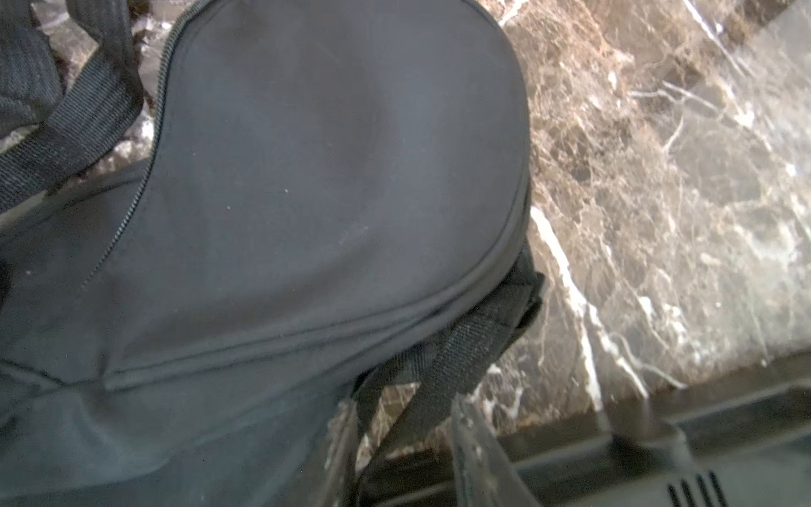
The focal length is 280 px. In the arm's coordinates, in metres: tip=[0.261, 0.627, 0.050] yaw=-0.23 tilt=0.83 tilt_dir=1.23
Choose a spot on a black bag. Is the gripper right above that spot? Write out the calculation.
Black bag: at (307, 197)
Going straight down, the gripper lands at: (397, 402)
Error right in the picture ≈ -0.042 m
Error up in the picture ≈ 0.074 m
Picture right, in the arm's axes = (cos(yaw), sin(yaw)) = (cos(-0.23), sin(-0.23)) = (0.974, -0.228)
Picture up, in the arm's axes = (-sin(yaw), cos(yaw)) = (0.228, 0.974)
Move = error right · picture right + error up · picture up = -0.042 · (0.974, -0.228) + 0.074 · (0.228, 0.974) = (-0.024, 0.082) m
Goal = tip + move = (0.261, 0.627) + (-0.024, 0.082) = (0.237, 0.709) m
Length of the move = √((-0.024)² + 0.082²) = 0.085 m
Lined up (within 0.02 m)? 0.085 ≥ 0.02, so no
